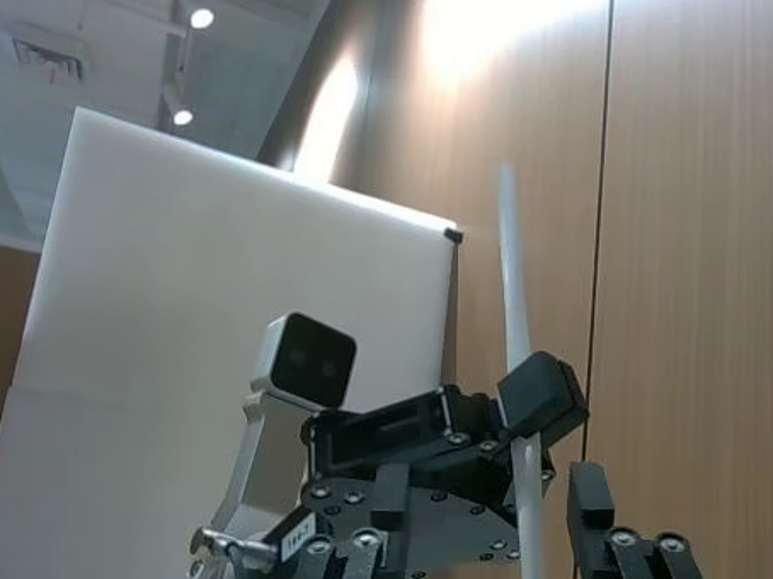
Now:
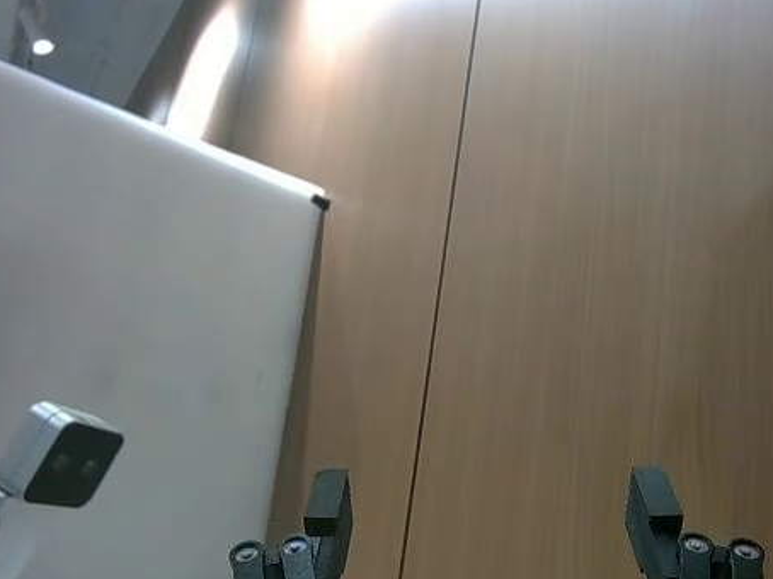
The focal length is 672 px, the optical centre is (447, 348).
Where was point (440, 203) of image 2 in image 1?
[585, 225]
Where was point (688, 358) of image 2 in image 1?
out of view
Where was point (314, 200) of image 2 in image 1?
[446, 233]
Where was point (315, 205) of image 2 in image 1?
[448, 238]
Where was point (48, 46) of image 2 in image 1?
[187, 116]
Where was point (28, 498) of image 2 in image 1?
moved
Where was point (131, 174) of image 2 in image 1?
[274, 222]
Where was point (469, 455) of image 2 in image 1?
[640, 495]
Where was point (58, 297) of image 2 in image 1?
[212, 345]
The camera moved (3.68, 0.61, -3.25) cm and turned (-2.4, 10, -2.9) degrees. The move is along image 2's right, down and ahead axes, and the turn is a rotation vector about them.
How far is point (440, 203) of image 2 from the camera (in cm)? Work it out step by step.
Match in image 1: (585, 225)
Lens distortion: small
Without the rotation = (585, 225) rotated by (2.4, -10, 2.9) degrees = (473, 203)
Shift in x = 473 - 440 = 33 px
Pixels from centre = 473 - 447 = 26 px
Depth = (focal length * move right - pixels from centre * move ahead) / shift = (672 * 3.68 - 26 * (-3.25)) / 33 = (2472.96 - (-84.5)) / 33 = 2557.46 / 33 = 77.5 cm
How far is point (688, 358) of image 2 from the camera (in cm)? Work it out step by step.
Match in image 1: out of view, so can't triangulate
Depth ~ 45.8 cm
